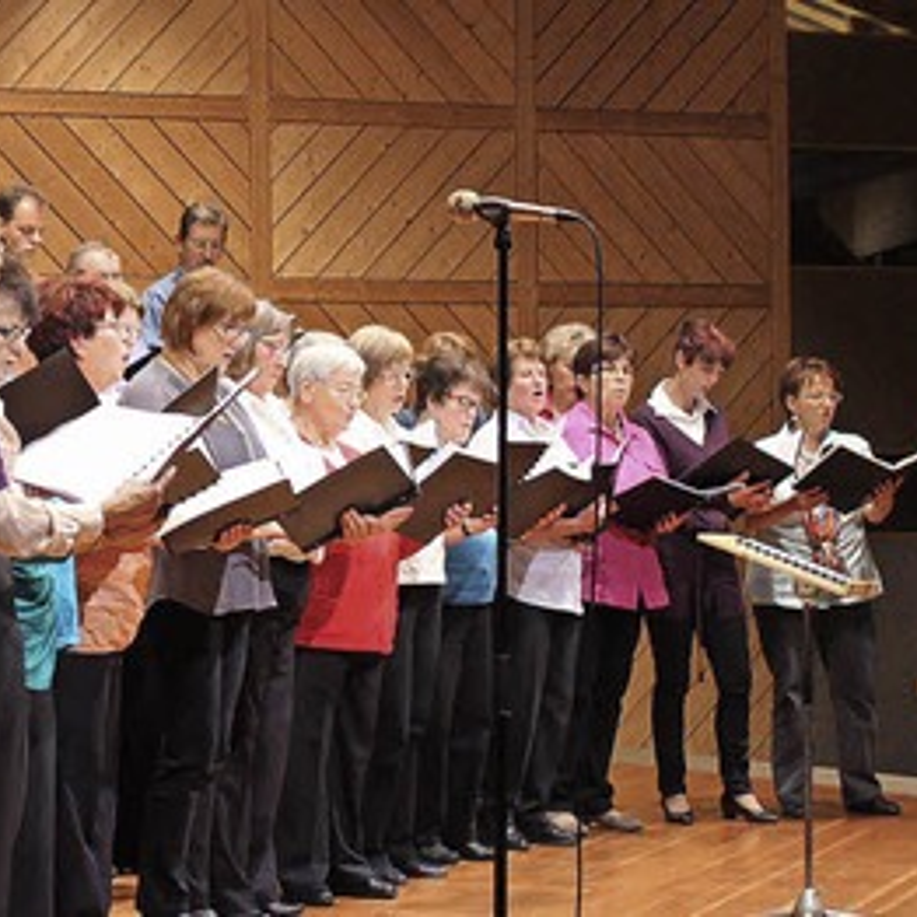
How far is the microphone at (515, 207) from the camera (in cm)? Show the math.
Edges: (448, 196), (587, 221)
Actual size parallel to the image plane ≈ 24.9 cm
Apparent size = √((587 - 448)² + (221 - 196)²) = 141 px
Focal length ≈ 2870 px
Depth = focal length × actual size / apparent size = 2870 × 24.9 / 141 = 506.8 cm
